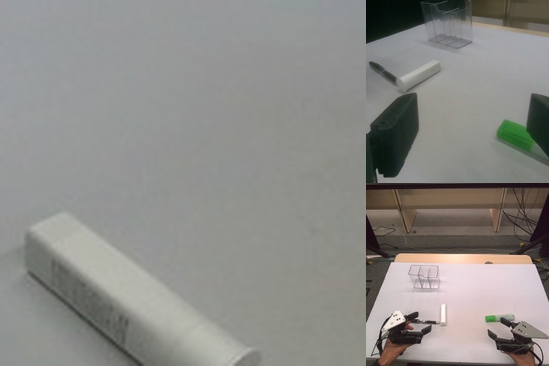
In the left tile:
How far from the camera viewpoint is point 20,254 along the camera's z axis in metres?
0.24

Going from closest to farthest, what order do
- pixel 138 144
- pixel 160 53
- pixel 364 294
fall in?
1. pixel 364 294
2. pixel 138 144
3. pixel 160 53

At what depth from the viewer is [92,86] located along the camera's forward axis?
1.190 ft

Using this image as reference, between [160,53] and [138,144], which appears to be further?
[160,53]

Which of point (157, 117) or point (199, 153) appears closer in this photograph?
point (199, 153)

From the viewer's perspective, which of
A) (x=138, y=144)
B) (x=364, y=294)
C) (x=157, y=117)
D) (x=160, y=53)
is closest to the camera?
(x=364, y=294)

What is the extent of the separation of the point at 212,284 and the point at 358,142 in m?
0.16

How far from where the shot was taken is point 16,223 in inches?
10.05

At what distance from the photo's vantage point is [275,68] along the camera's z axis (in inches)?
17.08

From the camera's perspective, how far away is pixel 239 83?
402 mm

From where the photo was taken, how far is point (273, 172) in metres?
0.32

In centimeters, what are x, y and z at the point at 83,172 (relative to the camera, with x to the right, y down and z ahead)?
(-4.4, -0.4, 29.3)

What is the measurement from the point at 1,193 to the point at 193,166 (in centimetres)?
9.2

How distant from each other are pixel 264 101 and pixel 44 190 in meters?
0.16

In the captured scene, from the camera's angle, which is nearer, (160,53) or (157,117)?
(157,117)

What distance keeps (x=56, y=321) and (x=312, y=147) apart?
18.7 cm

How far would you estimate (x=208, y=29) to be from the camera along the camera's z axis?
1.542 feet

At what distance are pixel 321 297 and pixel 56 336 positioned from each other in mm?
104

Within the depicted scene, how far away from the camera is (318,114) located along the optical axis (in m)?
0.39

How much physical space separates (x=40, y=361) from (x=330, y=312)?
0.11 metres

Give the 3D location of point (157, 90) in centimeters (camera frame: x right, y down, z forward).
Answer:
(-1.4, -5.1, 37.5)

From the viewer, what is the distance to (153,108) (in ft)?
1.17

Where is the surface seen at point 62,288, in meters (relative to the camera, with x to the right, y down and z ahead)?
(-0.041, 0.036, 0.221)
